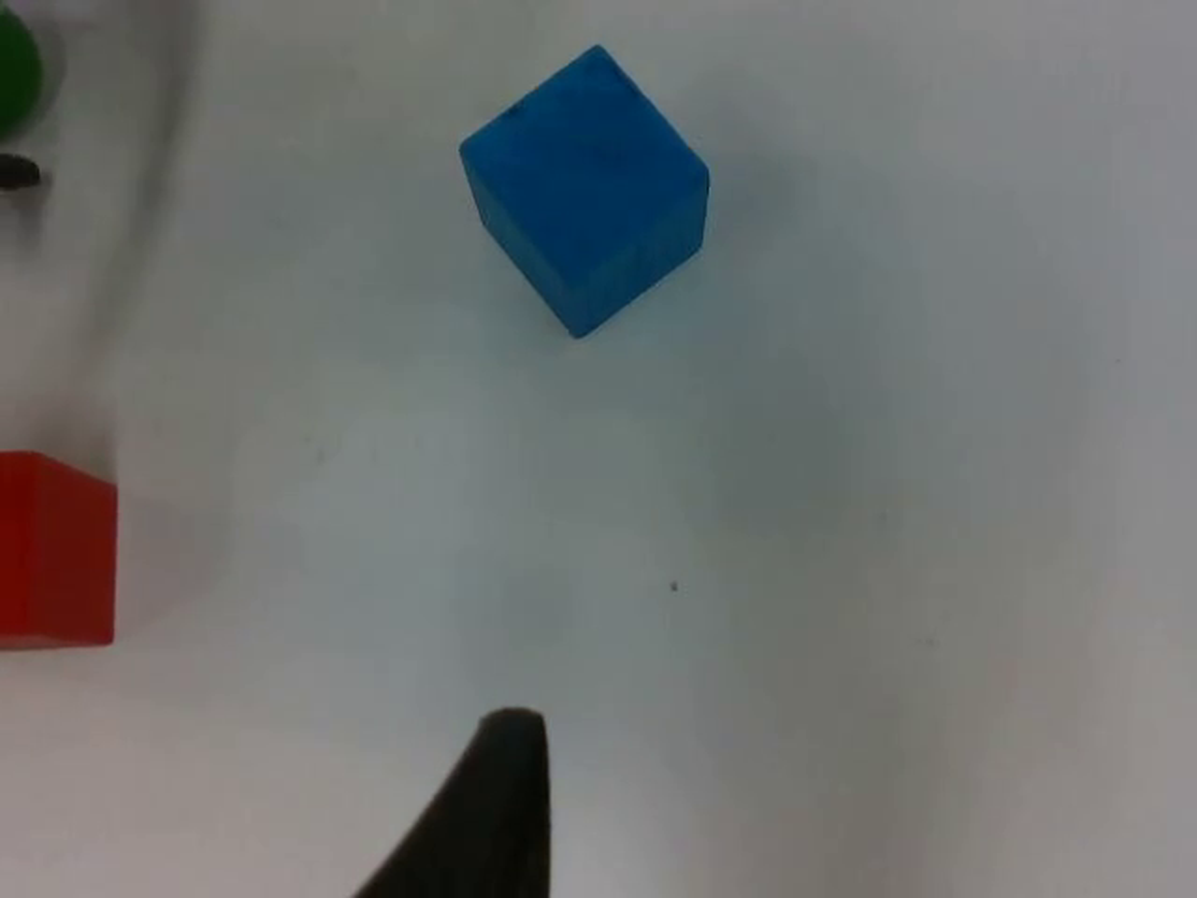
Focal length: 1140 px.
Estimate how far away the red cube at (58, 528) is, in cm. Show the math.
Physical size ≈ 4.9 cm
Endpoints: (58, 461), (58, 646)
Apparent size = 646 − 461 = 185 px
Depth = focal length × physical size / apparent size = 1140 × 4.9 / 185 = 30.2 cm
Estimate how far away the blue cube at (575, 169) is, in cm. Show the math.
Physical size ≈ 6.7 cm
Endpoints: (522, 98), (659, 281)
Apparent size = √((659 − 522)² + (281 − 98)²) = 229 px
Depth = focal length × physical size / apparent size = 1140 × 6.7 / 229 = 33.4 cm
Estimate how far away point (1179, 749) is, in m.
0.317
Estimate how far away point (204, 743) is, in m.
0.327
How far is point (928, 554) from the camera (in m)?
0.332
